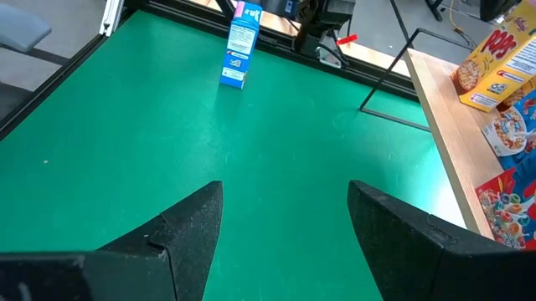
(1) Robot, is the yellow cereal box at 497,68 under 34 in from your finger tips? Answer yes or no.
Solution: yes
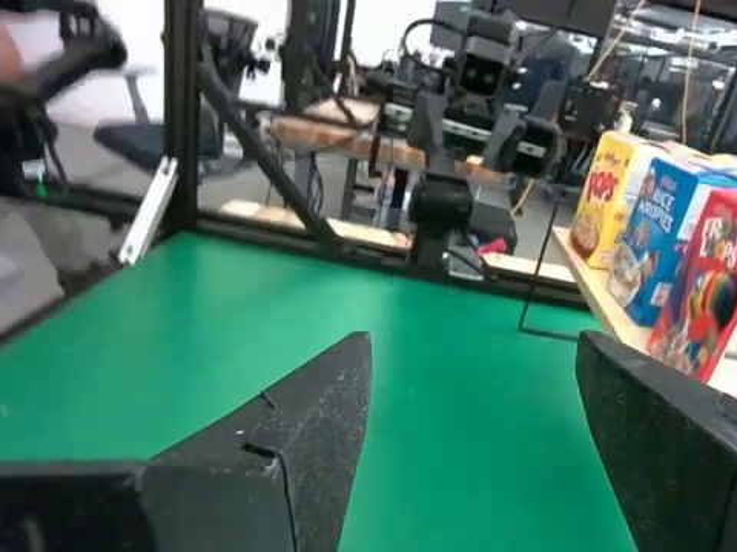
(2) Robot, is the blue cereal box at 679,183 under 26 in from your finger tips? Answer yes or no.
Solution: yes
